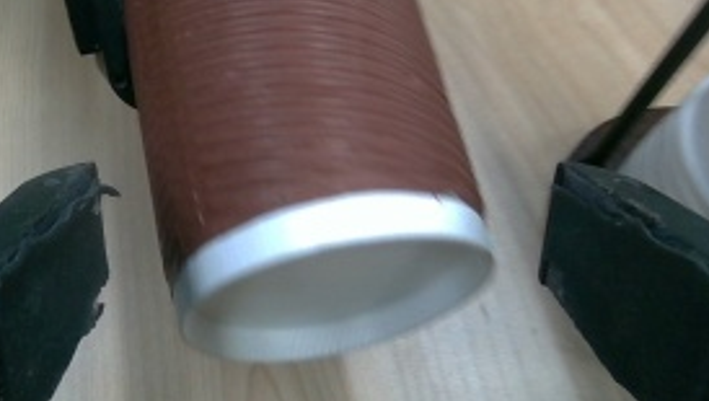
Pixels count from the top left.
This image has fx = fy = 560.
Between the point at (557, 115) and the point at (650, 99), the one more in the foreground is the point at (650, 99).
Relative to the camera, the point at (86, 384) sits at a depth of 18.1 centimetres.
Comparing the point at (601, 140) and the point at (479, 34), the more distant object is the point at (479, 34).
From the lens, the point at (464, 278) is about 11.2 centimetres away.
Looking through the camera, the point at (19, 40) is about 24.5 centimetres away.
